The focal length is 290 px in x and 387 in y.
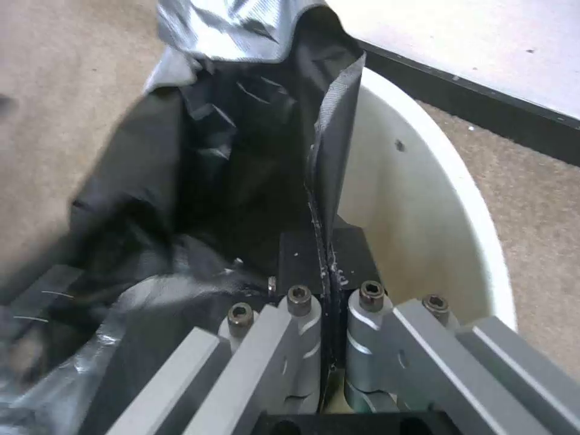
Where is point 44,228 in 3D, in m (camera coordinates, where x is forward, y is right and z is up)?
(0.545, -0.469, -0.016)

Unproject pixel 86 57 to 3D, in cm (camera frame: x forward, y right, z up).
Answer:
(65.5, -46.7, 27.3)

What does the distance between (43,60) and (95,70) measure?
0.161m

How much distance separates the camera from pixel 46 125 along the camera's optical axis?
618mm

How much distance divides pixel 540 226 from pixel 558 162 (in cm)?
8.3

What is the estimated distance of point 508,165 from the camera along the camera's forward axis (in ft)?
1.421

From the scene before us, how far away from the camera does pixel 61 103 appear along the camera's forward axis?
62.9 centimetres

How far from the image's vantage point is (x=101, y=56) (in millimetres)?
647

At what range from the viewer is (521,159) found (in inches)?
16.95

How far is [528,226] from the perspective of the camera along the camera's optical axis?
15.97 inches

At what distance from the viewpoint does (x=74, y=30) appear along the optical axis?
0.688m

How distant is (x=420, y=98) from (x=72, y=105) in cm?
70.5

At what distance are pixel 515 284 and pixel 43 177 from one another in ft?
2.750

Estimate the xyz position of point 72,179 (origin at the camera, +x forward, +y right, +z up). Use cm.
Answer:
(56.6, -43.1, 5.6)

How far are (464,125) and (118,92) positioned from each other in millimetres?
668

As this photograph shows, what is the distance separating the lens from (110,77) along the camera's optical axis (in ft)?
2.046

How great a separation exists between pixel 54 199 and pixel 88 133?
0.385ft

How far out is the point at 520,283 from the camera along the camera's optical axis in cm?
38.6
